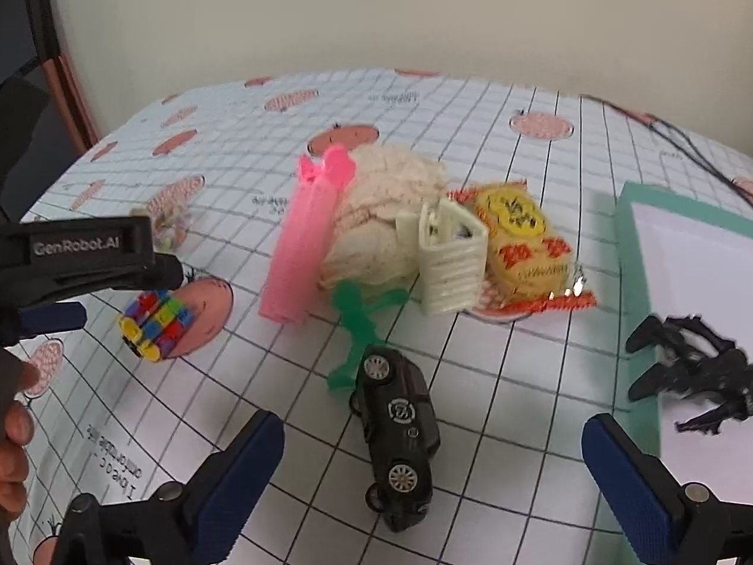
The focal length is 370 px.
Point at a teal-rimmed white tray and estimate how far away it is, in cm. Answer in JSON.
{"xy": [635, 269], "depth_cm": 17.7}
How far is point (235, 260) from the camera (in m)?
0.224
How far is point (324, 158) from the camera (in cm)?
19.0
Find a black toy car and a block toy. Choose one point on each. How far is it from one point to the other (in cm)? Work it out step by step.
Black toy car: at (398, 432), depth: about 12.3 cm
Block toy: at (156, 322), depth: about 16.0 cm
Difference across the image: about 14.4 cm
Depth difference = 16.0 - 12.3 = 3.7 cm
Distance = sqrt(difference across the image^2 + depth difference^2) = sqrt(14.4^2 + 3.7^2) = 14.9 cm
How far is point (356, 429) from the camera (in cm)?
15.5
